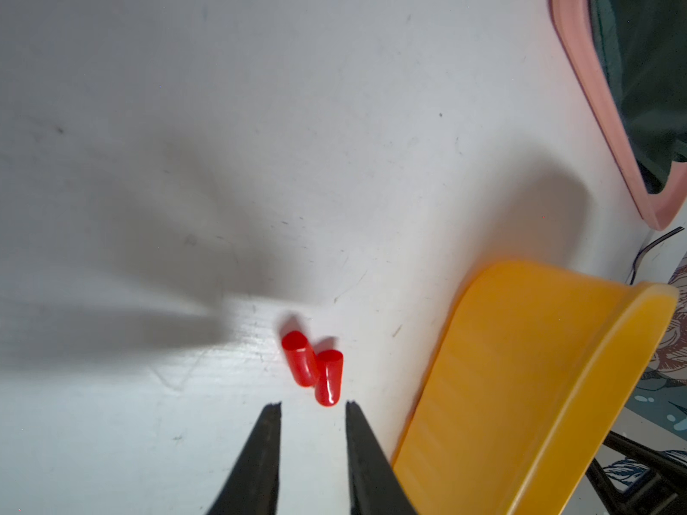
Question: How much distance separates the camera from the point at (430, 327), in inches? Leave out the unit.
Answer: 7.0

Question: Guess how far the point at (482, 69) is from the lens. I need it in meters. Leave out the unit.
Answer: 0.131

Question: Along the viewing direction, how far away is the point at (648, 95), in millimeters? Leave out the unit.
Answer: 212

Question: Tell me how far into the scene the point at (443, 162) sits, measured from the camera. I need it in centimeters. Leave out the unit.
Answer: 13.6

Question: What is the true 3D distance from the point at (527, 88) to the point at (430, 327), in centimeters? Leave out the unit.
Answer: 12.8

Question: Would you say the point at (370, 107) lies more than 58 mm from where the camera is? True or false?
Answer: true

